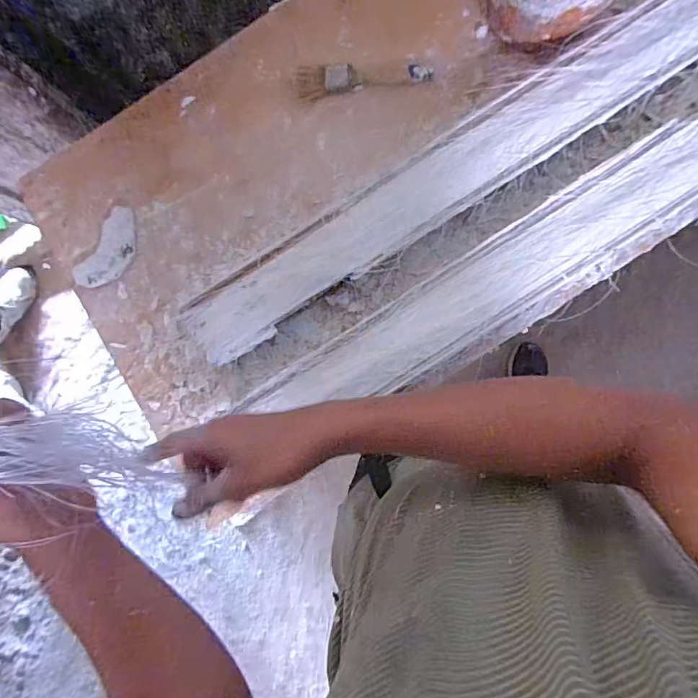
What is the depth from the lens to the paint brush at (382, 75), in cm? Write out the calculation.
Edges: (295, 85), (433, 70)
True span across the line of sight ≈ 20.0 cm
Span in pixels = √((433 − 295)² + (85 − 70)²) = 139 px
Focal length ≈ 480 px
Depth = focal length × true span ÷ span in pixels = 480 × 20.0 ÷ 139 = 69.1 cm
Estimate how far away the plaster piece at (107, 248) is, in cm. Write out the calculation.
Edges: (130, 208), (79, 287)
True span across the line of sight ≈ 13.7 cm
Span in pixels = √((130 − 79)² + (287 − 208)²) = 94 px
Depth = focal length × true span ÷ span in pixels = 480 × 13.7 ÷ 94 = 70.0 cm
